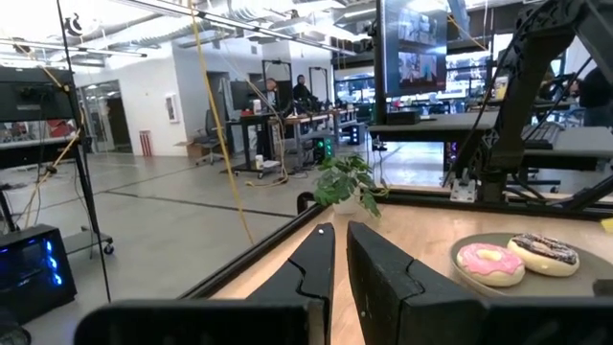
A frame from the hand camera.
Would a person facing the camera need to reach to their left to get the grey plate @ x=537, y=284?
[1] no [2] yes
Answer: 2
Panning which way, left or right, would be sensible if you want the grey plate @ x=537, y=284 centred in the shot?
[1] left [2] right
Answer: 2
